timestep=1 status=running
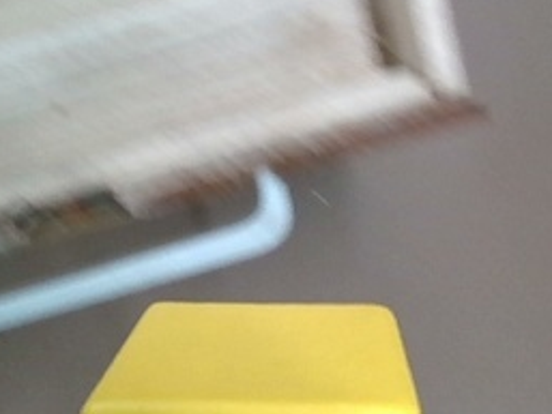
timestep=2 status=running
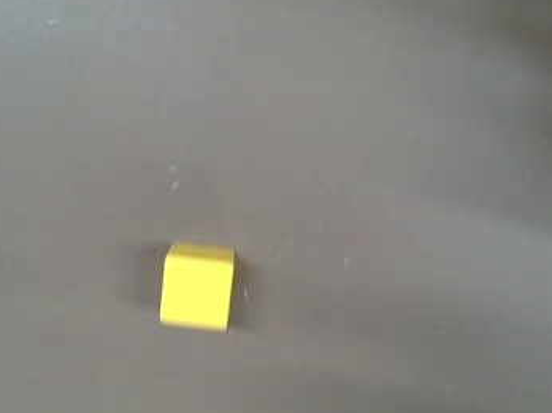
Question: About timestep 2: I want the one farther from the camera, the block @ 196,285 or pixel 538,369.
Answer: pixel 538,369

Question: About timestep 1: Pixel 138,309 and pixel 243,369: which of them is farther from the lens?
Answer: pixel 138,309

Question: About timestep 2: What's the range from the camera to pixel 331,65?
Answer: 47.1 centimeters

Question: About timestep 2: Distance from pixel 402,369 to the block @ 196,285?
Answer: 18.9 centimeters

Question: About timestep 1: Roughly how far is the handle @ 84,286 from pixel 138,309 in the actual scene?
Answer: 3.5 centimeters

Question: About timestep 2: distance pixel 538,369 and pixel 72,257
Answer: 38.7 centimeters

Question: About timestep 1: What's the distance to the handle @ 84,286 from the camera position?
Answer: 49.7 centimeters

